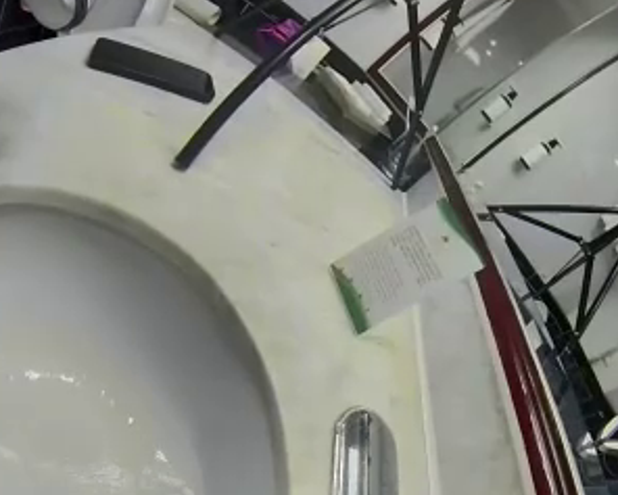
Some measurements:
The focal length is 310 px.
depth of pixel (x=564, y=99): 97.8 centimeters
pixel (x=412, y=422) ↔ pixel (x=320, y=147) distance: 50.2 centimeters
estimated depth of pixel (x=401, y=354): 33.5 centimeters
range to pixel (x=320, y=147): 61.2 centimeters
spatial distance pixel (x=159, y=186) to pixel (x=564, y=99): 136.5 centimeters
